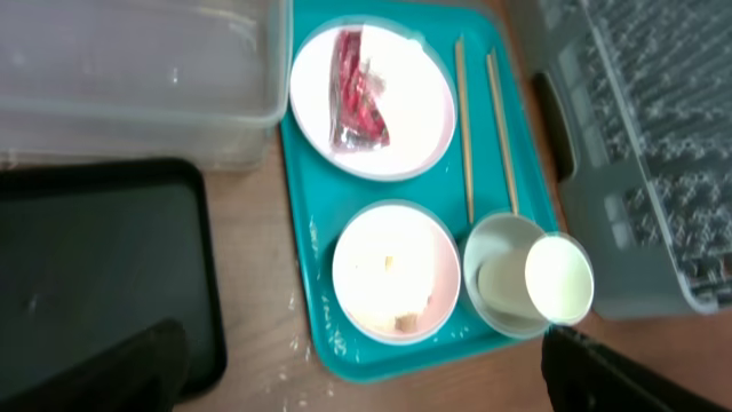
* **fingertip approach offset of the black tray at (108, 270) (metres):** 0.172
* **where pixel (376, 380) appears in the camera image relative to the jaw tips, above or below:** below
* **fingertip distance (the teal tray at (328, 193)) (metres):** 0.284
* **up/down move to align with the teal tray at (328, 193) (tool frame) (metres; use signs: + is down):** 0.080
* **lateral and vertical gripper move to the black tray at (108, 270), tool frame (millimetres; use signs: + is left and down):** 208, 104
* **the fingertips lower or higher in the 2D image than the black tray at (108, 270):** lower
